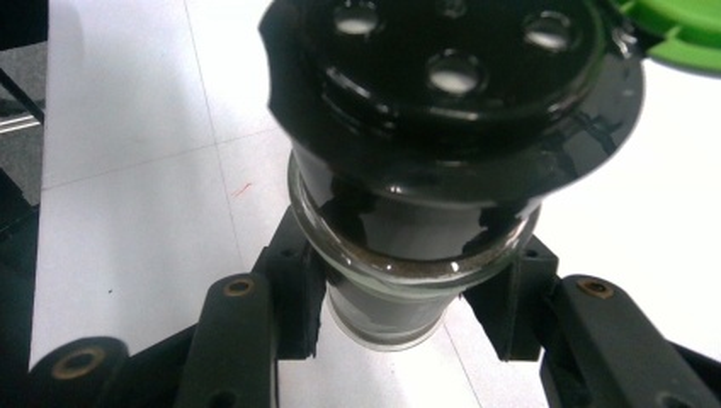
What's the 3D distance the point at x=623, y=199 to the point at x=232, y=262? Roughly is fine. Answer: 235mm
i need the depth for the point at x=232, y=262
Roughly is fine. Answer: 204mm
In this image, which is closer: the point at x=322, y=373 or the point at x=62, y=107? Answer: the point at x=322, y=373
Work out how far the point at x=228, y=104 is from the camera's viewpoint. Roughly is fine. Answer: 256mm
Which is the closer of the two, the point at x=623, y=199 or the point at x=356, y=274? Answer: the point at x=356, y=274
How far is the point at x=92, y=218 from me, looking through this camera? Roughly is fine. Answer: 215mm
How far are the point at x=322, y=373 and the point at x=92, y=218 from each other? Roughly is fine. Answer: 161mm
